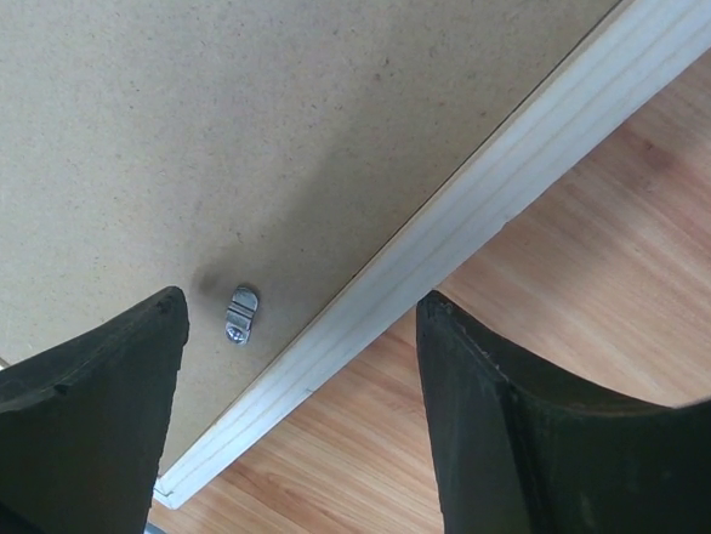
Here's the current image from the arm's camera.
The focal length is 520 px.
Q1. I need to line up with the small metal clip at 243,306. How far sideways?
A1. 1.7 centimetres to the left

Q2. At what distance from the camera does the small metal clip at 243,306 appear?
1: 6.7 centimetres
2: 26.1 centimetres
3: 10.6 centimetres
4: 16.6 centimetres
A2. 4

